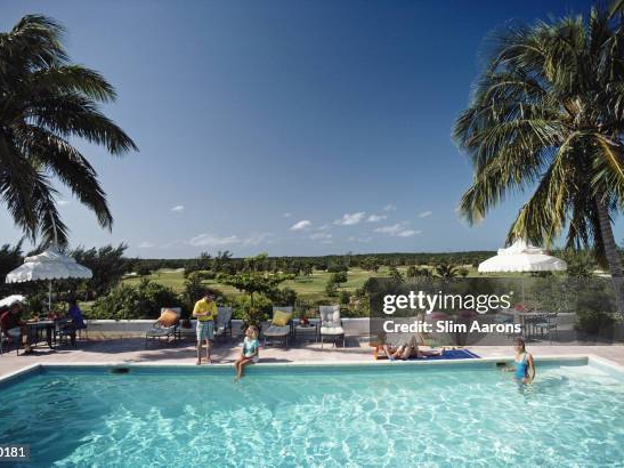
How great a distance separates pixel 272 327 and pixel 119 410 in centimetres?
429

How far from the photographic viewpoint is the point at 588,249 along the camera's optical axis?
11.3m

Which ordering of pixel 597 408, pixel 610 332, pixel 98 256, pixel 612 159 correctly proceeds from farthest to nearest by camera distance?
pixel 98 256
pixel 610 332
pixel 612 159
pixel 597 408

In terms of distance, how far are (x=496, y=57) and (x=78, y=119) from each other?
40.8 feet

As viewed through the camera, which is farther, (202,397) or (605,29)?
(605,29)

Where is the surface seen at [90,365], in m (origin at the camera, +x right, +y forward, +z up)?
(-5.08, 7.95, -3.02)

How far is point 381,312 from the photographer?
11.0m

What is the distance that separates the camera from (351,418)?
6.28 meters

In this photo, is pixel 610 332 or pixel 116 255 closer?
pixel 610 332

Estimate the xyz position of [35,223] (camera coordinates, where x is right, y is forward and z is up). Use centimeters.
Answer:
(-761, 953, 30)

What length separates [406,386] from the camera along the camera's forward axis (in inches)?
299

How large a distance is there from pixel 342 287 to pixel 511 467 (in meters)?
28.5

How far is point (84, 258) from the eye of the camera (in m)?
19.3

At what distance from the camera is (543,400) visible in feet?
22.5

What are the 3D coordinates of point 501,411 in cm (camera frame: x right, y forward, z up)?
(346, 644, -324)

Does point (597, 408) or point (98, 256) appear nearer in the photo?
point (597, 408)

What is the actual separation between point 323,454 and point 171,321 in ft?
20.8

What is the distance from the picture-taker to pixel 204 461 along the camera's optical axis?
511cm

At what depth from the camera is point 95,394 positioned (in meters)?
7.14

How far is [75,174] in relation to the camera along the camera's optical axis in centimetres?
1051

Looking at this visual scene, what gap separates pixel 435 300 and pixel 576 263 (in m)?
11.3

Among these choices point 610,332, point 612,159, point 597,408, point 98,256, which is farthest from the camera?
point 98,256

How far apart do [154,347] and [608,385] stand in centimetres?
1066
